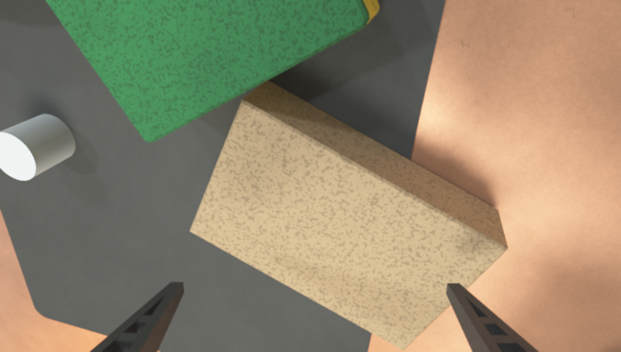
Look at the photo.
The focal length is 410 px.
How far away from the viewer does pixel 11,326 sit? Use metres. 0.301 m, roughly.
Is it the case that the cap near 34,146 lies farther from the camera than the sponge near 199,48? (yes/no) yes
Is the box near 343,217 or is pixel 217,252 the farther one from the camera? Farther: pixel 217,252
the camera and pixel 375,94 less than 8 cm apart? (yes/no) no
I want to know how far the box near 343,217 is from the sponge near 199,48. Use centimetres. About 7.5 cm apart.
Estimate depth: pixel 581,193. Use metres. Somewhere near 0.153 m.
